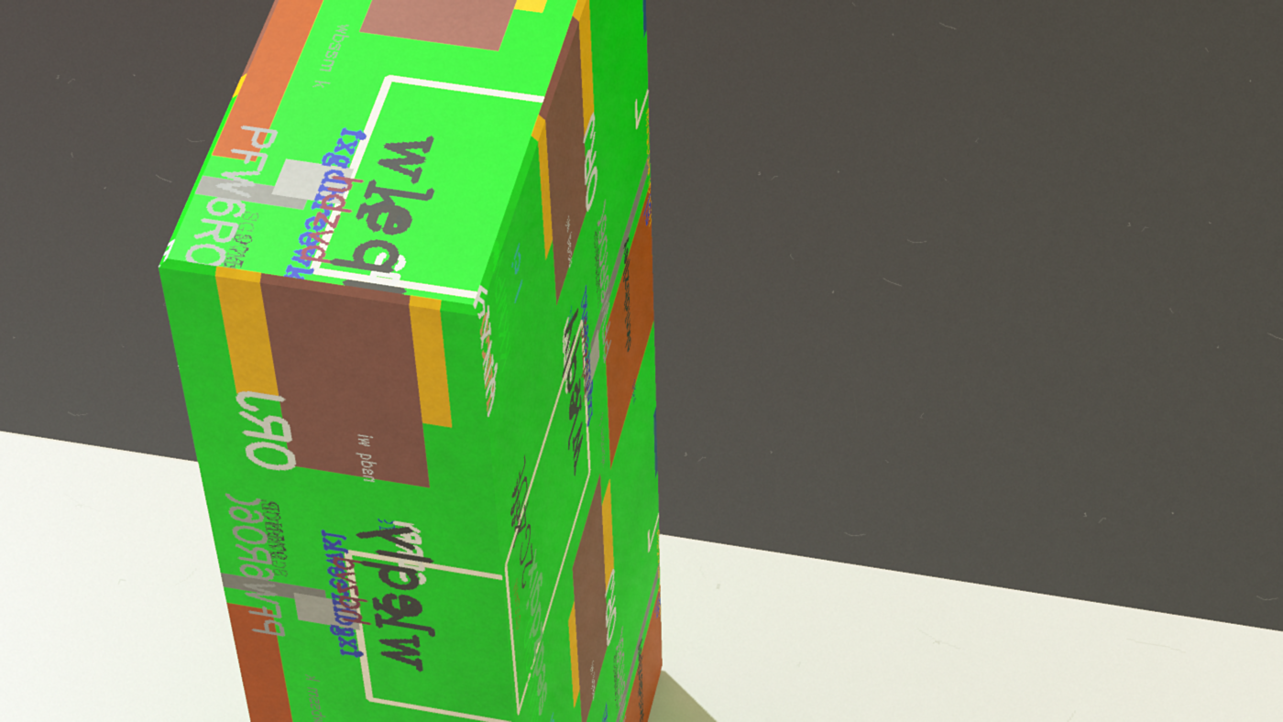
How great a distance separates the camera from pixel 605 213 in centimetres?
40.6

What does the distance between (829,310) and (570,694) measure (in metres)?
1.074

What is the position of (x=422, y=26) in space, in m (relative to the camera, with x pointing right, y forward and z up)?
(-0.026, 0.367, 0.040)

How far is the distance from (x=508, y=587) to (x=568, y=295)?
0.038 m

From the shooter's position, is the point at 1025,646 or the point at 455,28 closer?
the point at 455,28

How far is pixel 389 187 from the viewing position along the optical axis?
0.350 metres

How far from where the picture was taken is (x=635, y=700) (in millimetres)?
501

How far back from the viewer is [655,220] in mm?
1545

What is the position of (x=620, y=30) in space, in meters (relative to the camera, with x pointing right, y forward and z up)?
(-0.003, 0.397, 0.042)

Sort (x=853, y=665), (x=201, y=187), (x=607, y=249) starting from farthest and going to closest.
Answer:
(x=853, y=665) → (x=607, y=249) → (x=201, y=187)

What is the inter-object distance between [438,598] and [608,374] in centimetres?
5.8

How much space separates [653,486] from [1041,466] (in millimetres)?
970

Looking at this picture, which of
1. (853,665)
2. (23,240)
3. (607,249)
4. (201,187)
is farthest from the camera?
(23,240)

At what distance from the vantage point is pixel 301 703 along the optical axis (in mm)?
404

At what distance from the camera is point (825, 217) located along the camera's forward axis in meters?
1.544

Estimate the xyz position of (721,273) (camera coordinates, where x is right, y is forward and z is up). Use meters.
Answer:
(0.039, 1.521, 0.043)

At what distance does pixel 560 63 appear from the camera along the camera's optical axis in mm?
363

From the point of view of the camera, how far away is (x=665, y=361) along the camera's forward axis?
4.868 ft

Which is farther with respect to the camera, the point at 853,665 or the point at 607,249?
the point at 853,665

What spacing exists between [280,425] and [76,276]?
119.2 cm

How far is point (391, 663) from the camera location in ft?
1.289

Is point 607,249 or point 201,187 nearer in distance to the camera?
point 201,187

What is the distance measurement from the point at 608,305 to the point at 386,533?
0.061m
